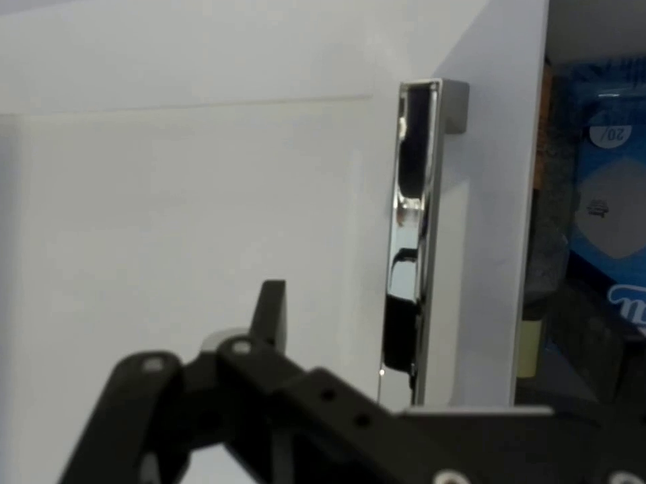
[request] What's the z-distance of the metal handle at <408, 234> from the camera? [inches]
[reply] roughly 5.9 in
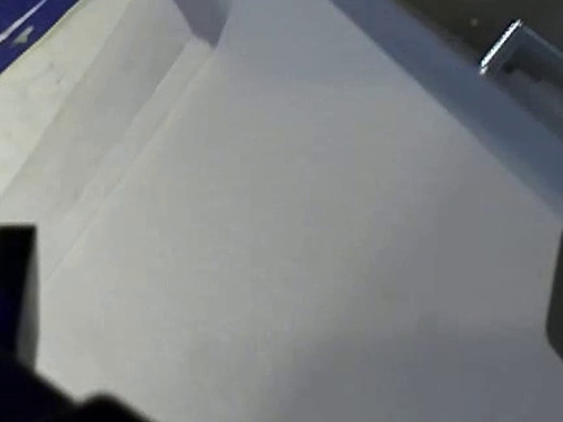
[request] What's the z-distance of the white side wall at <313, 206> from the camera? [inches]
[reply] roughly 21.4 in
